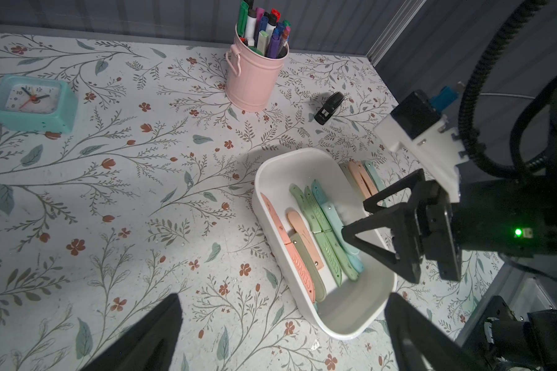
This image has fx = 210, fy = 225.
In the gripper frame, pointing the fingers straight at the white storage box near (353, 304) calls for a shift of 4.2 inches to the right and 7.9 inches down.
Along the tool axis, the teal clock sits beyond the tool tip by 8.4 inches.
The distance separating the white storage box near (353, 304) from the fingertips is 10.4 inches.
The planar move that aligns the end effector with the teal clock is 12.1 inches to the left and 2.2 inches up.
